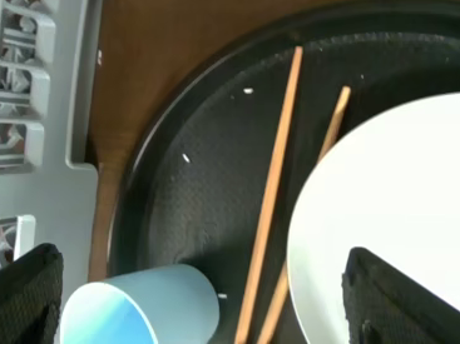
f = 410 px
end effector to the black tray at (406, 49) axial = 15.3 centimetres
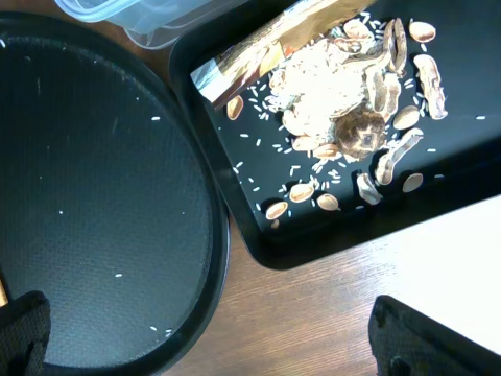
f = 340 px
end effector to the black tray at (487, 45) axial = 18.8 centimetres
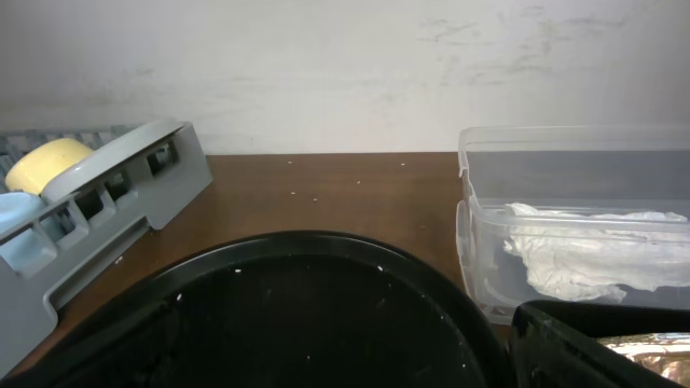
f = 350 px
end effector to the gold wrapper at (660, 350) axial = 9.2 centimetres
